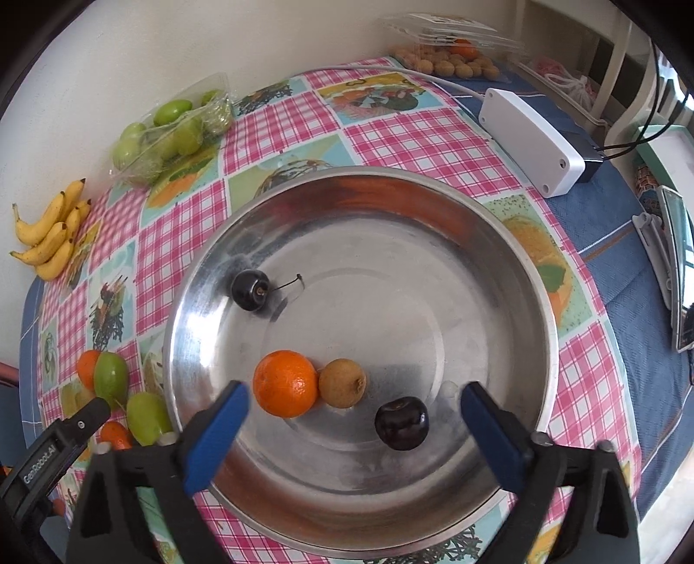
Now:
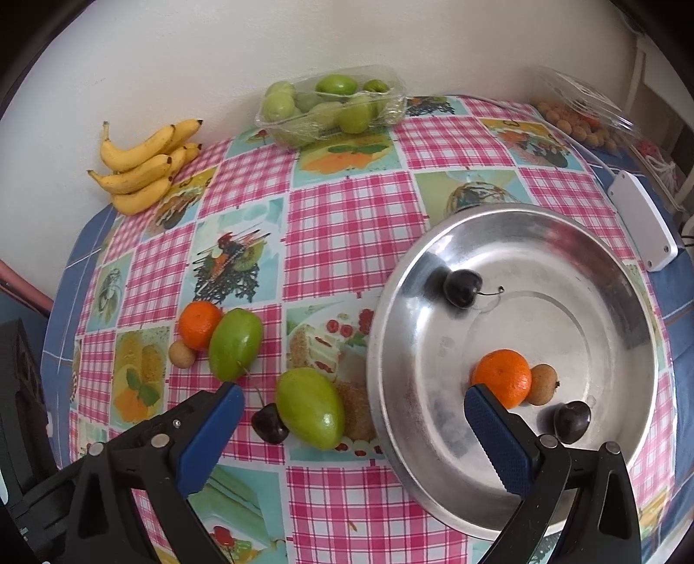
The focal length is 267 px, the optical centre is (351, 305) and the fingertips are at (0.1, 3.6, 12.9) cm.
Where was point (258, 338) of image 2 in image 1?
[124, 371]
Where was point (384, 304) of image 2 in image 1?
[170, 328]
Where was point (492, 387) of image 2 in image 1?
[258, 395]
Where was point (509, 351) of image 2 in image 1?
[281, 352]
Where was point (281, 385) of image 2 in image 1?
[129, 407]
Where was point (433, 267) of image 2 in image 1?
[221, 275]
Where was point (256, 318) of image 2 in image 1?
[115, 357]
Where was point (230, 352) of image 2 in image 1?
[105, 387]
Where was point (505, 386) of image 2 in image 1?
[269, 395]
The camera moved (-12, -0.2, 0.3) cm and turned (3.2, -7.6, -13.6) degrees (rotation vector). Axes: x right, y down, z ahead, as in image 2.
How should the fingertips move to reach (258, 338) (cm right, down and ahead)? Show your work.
Same point in image 1: (124, 371)
Lens distortion: too large to triangulate
Depth ≈ 17.8 cm
Right of the camera ≈ -6.5 cm
Down from the camera ≈ 2.3 cm
Offset = (right, down, depth) − fingertips = (-6.5, 2.3, 17.8) − (0.1, 3.6, 12.9) = (-6.6, -1.3, 4.9) cm
Would the fingertips close on that exact spot? no
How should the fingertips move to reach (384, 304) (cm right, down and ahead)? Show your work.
Same point in image 1: (170, 328)
Lens distortion: too large to triangulate
Depth ≈ 15.6 cm
Right of the camera = (x − centre x) × depth ÷ focal length = (384 − 351) × 15.6 ÷ 267 = 1.9 cm
Down from the camera = (y − centre y) × depth ÷ focal length = (304 − 305) × 15.6 ÷ 267 = -0.1 cm
Offset = (right, down, depth) − fingertips = (1.9, -0.1, 15.6) − (0.1, 3.6, 12.9) = (1.8, -3.7, 2.7) cm
Would the fingertips close on that exact spot? no
